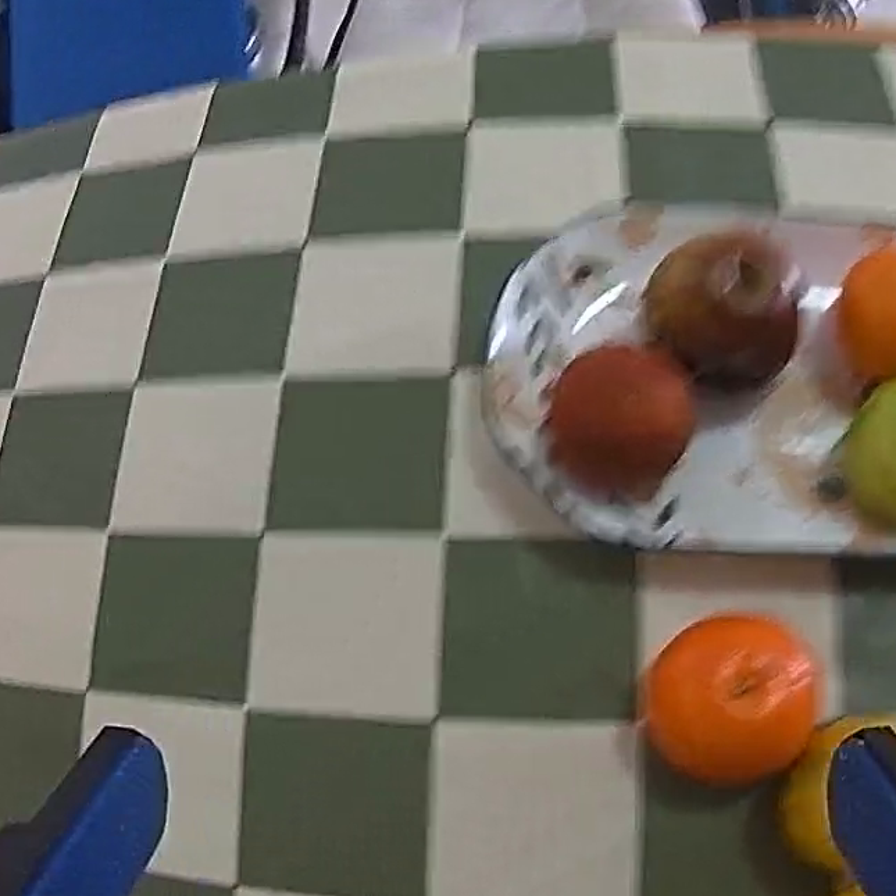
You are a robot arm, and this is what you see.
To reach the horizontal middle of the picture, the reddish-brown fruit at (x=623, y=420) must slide left.
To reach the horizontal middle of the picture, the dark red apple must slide left.
